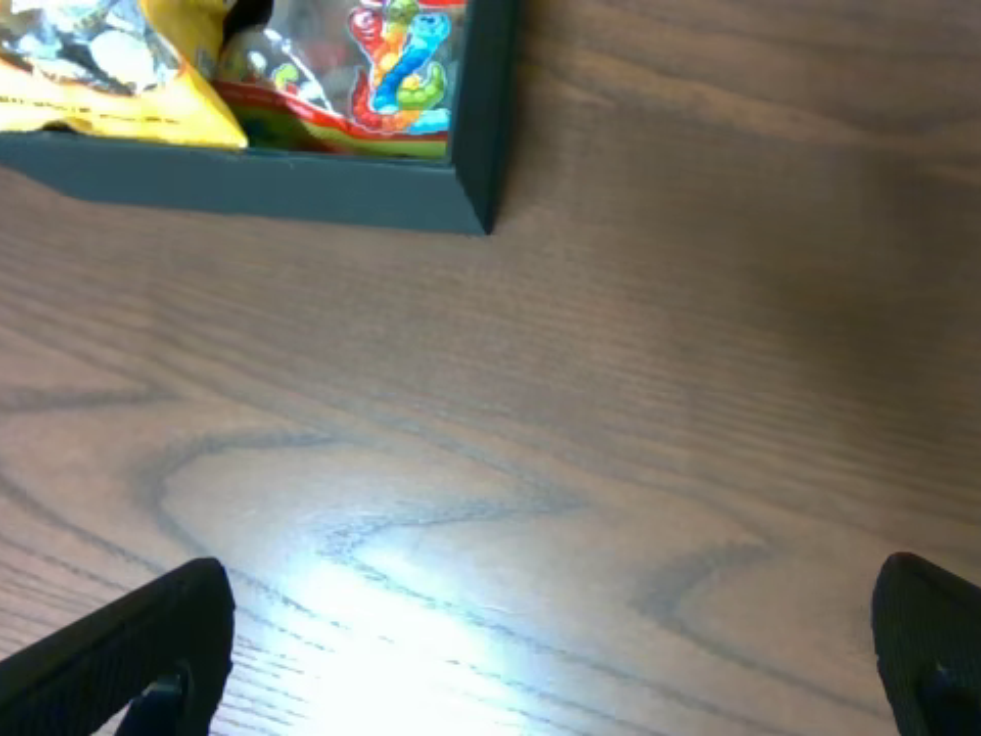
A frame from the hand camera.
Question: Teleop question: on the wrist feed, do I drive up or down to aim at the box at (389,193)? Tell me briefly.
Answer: Up in the wrist-cam view.

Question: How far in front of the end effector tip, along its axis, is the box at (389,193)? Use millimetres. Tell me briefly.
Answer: Close to 188 mm.

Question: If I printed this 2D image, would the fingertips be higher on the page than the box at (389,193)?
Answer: No.

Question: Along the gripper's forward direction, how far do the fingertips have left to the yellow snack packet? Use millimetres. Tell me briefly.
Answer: Close to 191 mm.

